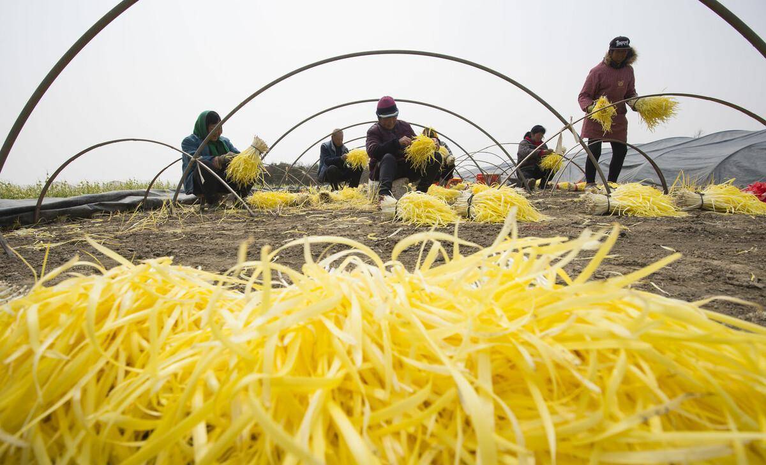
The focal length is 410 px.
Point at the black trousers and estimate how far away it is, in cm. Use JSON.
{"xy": [406, 170], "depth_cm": 384.7}
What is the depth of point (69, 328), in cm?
98.4
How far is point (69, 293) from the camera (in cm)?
101.2
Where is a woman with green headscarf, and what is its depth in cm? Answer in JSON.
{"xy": [210, 160], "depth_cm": 376.6}
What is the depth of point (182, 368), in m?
0.943
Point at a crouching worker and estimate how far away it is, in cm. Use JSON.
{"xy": [394, 150], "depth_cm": 374.4}
